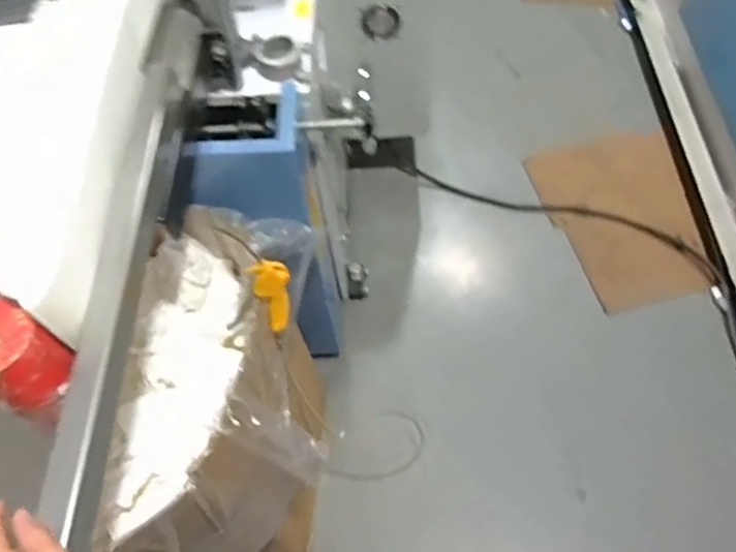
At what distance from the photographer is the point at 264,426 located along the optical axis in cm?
89.2

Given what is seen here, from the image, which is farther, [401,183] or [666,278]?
[401,183]

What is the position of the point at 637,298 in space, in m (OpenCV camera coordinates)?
(0.689, 0.057, 1.603)

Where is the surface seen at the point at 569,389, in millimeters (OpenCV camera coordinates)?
(519, 292, 1627)

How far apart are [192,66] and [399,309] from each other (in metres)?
0.90

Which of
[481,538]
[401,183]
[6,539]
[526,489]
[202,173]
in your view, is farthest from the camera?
[401,183]

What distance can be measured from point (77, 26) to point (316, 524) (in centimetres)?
104.6

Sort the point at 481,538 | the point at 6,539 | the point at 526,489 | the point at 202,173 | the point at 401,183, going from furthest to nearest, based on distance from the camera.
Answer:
the point at 401,183 → the point at 526,489 → the point at 481,538 → the point at 202,173 → the point at 6,539

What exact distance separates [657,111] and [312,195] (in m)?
1.16

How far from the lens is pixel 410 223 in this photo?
1713mm

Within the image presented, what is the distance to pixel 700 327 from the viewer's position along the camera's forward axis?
1.52 metres

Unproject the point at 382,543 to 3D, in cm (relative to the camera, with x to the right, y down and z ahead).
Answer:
(3.4, 58.3, 139.5)

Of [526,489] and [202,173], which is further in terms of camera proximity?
[526,489]

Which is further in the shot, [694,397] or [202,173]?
[694,397]

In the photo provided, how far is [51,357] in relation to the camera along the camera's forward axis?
0.65 m

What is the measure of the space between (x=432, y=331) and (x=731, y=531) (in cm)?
82.9

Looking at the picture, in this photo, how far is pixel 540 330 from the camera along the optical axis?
66.13 inches

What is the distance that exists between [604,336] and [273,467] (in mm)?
1027

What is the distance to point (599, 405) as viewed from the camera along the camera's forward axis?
159.2 centimetres

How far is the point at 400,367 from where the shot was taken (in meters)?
1.64

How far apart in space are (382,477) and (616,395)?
63.2 cm

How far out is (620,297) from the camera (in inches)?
63.72

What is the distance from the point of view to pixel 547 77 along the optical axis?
2062 mm
